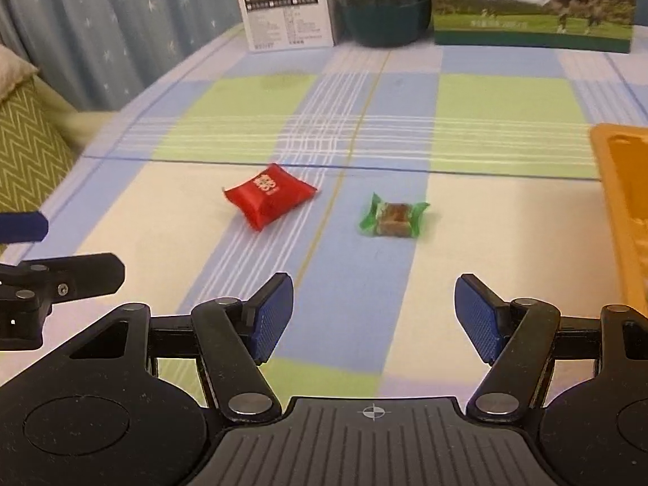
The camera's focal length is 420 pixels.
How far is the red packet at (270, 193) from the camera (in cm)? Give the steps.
Real size: about 3.7 cm
Edges: (258, 174), (284, 213)
Size in pixels = sqrt((284 - 258)^2 + (213 - 174)^2) = 47 px
Distance = focal length * real size / size in pixels = 420 * 3.7 / 47 = 33.1 cm
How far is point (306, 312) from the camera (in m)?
0.254
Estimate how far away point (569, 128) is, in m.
0.365
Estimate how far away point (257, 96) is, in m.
0.485
